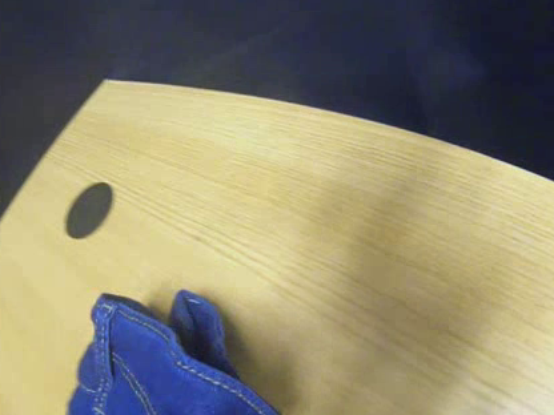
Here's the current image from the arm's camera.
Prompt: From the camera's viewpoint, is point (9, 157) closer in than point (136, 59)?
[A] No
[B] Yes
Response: [B] Yes

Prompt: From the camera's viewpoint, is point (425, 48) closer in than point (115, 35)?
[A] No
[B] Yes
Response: [A] No

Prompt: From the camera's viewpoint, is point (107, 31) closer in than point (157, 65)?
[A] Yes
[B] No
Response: [A] Yes

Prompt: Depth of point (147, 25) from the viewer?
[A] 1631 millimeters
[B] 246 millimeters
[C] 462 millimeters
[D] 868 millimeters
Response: [C] 462 millimeters

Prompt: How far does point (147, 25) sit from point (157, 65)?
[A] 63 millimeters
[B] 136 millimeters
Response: [A] 63 millimeters

